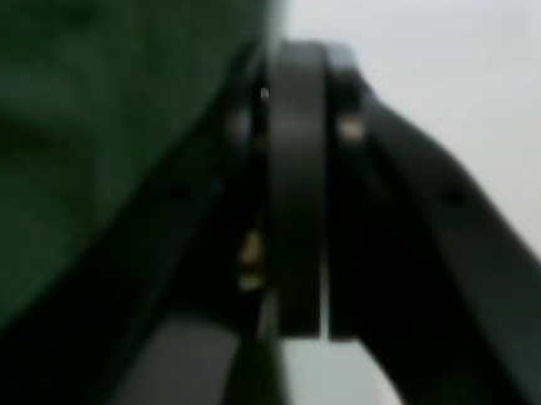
If I'm looking through this camera, how far away is pixel [345, 5]? Measure in centimeters. Digits only.
=> 12.7
If I'm looking through this camera, how far away is pixel [379, 45]? Measure in centimeters. Digits only.
=> 12.8
If I'm looking through this camera, how far away is pixel [473, 21]? Measure in centimeters. Digits only.
=> 13.1
